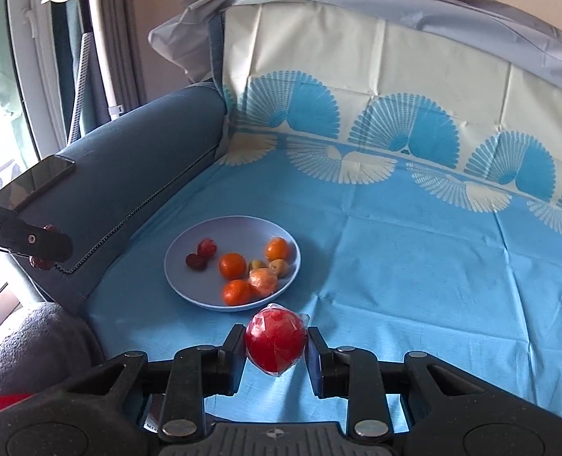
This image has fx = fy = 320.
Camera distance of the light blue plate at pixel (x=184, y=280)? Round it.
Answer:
~17 inches
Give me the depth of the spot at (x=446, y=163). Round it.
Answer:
~28 inches
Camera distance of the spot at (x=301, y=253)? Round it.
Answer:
~20 inches
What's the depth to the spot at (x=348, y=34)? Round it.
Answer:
~26 inches
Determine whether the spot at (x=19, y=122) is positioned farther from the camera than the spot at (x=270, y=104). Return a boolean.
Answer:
true
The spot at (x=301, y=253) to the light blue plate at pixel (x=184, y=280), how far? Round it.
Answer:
~7 inches
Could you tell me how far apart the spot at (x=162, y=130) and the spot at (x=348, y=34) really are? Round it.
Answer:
~18 inches
